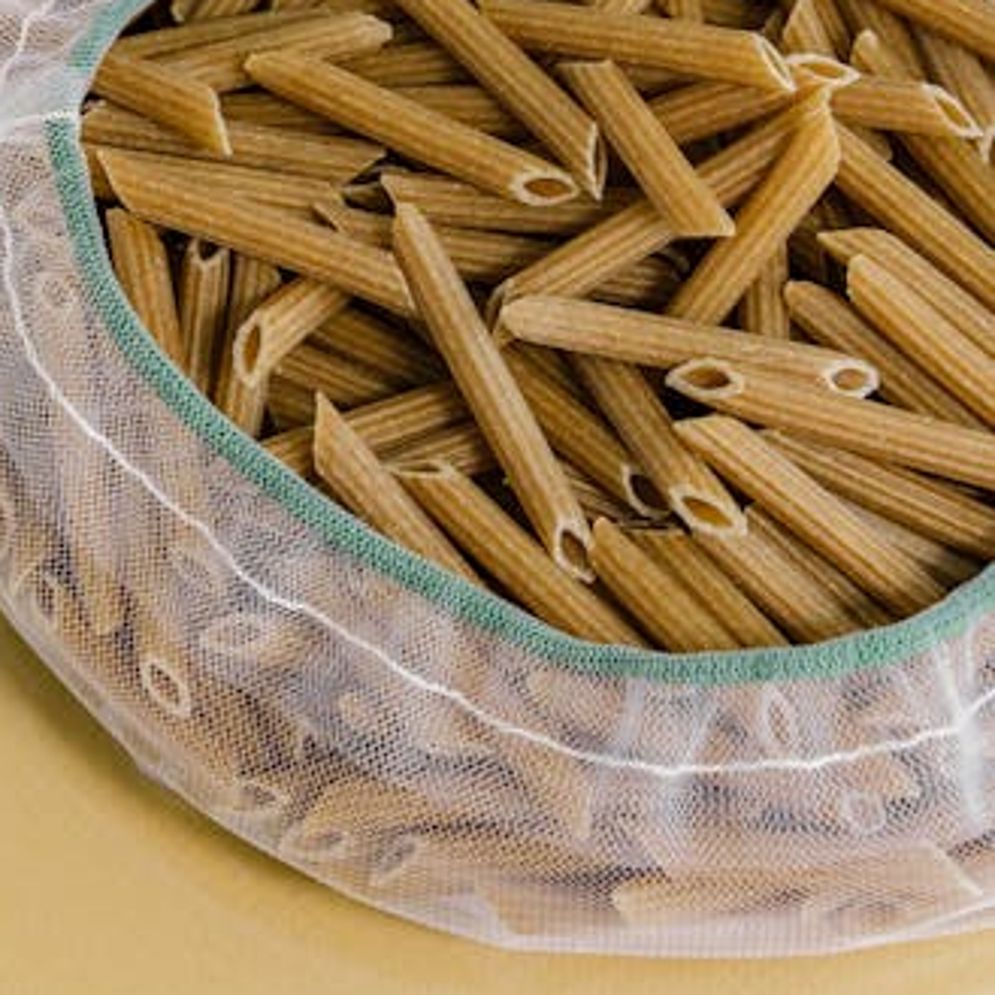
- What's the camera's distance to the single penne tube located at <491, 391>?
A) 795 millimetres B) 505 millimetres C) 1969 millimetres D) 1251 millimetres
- B
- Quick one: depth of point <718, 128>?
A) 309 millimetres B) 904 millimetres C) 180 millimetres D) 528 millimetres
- D
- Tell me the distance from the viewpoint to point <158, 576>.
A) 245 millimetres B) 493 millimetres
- B
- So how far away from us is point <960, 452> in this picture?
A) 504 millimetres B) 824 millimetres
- A
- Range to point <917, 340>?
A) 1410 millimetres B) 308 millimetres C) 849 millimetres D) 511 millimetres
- D
